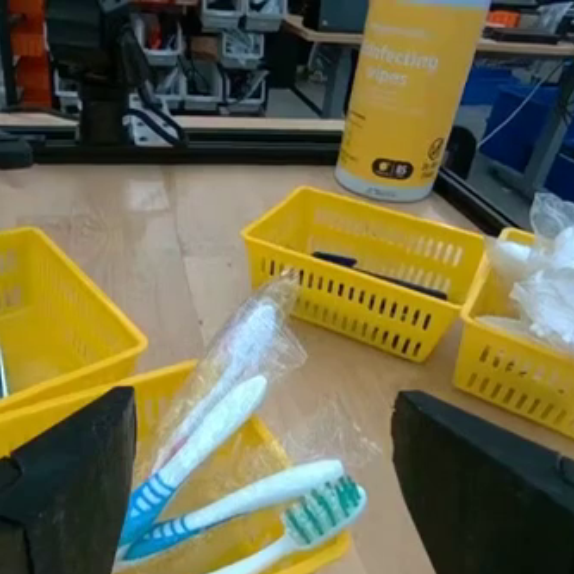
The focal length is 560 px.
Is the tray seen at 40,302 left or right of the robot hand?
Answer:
left
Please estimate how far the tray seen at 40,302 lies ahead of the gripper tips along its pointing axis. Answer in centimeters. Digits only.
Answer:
24.8
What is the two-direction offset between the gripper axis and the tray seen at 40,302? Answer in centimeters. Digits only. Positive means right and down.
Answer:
[-12.0, 6.6]
